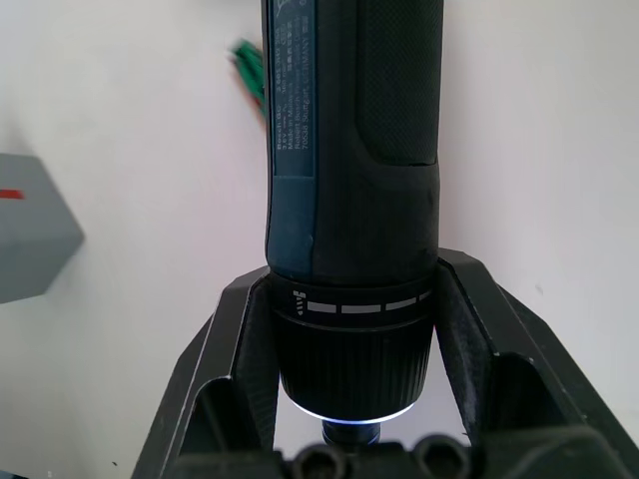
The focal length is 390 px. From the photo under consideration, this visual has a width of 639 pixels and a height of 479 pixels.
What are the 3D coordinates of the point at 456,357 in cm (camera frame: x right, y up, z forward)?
(2.6, -2.3, 7.4)

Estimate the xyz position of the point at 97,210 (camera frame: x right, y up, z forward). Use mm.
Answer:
(-128, 16, 227)

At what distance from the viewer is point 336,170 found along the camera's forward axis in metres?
0.070

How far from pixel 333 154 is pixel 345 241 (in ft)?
0.052

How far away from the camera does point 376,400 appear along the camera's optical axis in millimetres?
85

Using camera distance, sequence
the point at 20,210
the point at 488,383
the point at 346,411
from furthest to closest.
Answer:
1. the point at 20,210
2. the point at 346,411
3. the point at 488,383

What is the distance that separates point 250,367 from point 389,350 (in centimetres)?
3.0

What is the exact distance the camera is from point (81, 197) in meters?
0.231

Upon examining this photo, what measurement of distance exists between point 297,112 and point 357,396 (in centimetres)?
5.9

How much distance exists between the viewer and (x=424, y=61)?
7.0 cm

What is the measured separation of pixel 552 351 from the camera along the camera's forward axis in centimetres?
6.1

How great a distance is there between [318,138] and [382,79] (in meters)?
0.015

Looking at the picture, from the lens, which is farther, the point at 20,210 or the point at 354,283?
the point at 20,210

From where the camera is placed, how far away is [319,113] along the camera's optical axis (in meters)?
0.068

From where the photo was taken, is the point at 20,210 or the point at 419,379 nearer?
the point at 419,379

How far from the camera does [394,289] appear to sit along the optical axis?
7.5 centimetres

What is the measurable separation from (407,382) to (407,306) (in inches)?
0.85

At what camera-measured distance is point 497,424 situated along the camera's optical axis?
0.064 metres

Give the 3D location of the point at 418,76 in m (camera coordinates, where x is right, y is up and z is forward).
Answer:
(0.018, 0.029, 0.070)

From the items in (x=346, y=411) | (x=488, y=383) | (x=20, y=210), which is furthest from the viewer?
(x=20, y=210)

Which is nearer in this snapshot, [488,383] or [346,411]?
[488,383]

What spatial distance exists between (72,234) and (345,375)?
22.5 cm

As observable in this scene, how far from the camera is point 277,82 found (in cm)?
7.2
